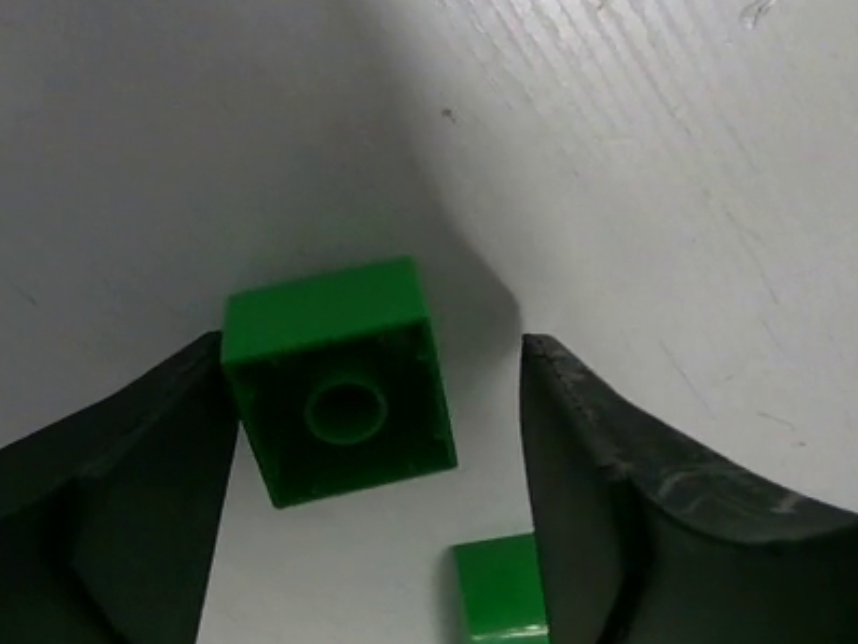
Q1. What's the distance to the green lego at (337,384) from the camera position? Tell me briefly.
A1. Approximately 135 millimeters.

Q2. How far is the green lego at (337,384) laterally from where the fingertips are? Tell me briefly.
A2. Around 6 millimeters left.

